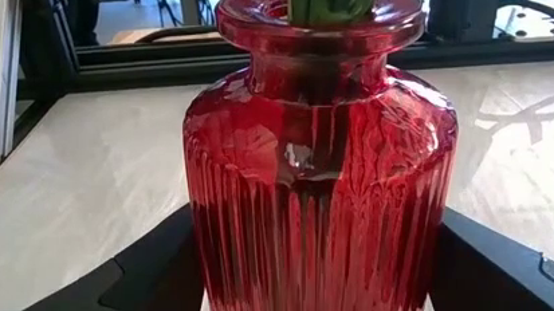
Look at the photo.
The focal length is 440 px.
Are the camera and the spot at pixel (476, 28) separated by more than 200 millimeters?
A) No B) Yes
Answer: B)
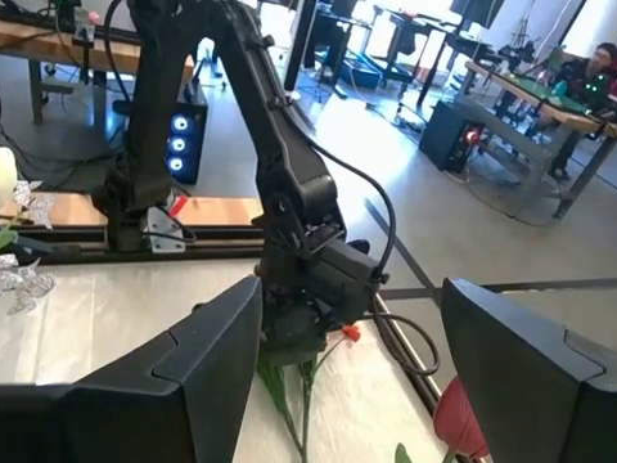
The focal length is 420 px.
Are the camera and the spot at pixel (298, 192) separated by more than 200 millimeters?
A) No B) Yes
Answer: B)
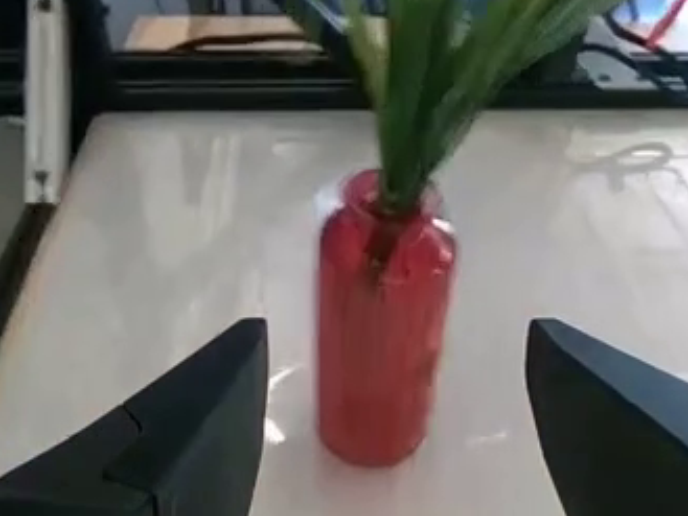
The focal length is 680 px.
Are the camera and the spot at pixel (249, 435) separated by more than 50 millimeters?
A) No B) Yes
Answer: B)
